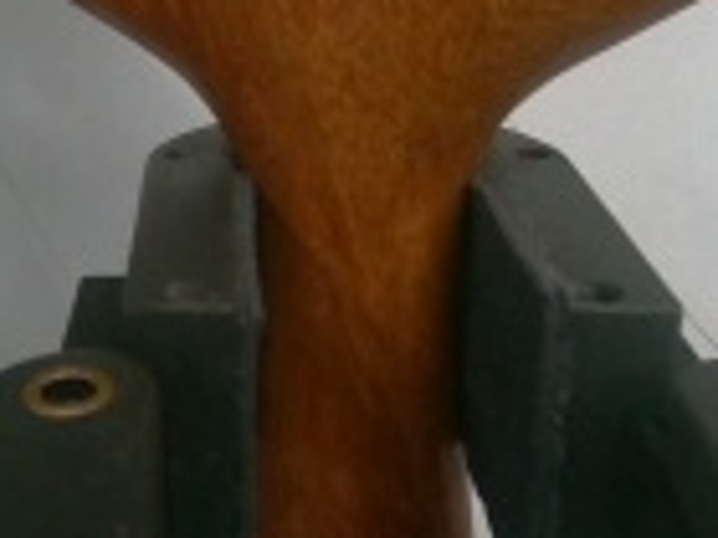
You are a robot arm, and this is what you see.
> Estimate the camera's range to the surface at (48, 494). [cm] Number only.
6.2
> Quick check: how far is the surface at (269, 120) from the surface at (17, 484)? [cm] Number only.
3.6
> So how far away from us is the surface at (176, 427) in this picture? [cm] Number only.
7.7
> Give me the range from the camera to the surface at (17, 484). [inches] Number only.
2.5
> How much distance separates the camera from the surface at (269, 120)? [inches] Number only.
3.4
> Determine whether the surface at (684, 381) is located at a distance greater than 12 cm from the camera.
No
